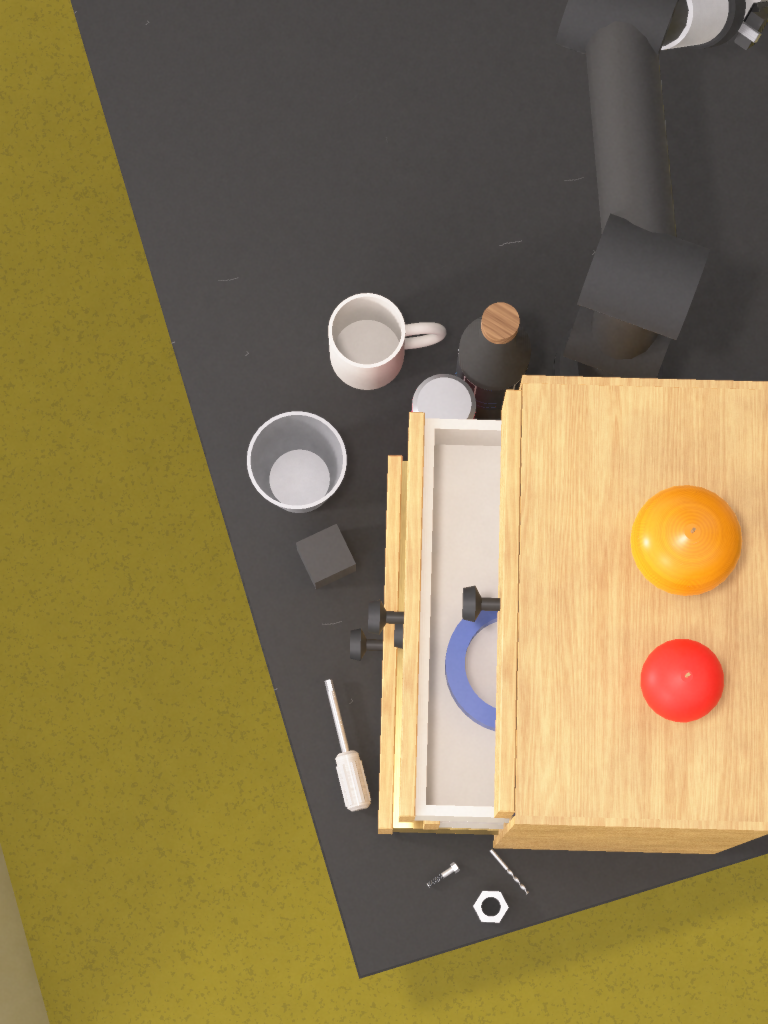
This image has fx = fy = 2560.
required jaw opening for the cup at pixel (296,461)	0.08 m.
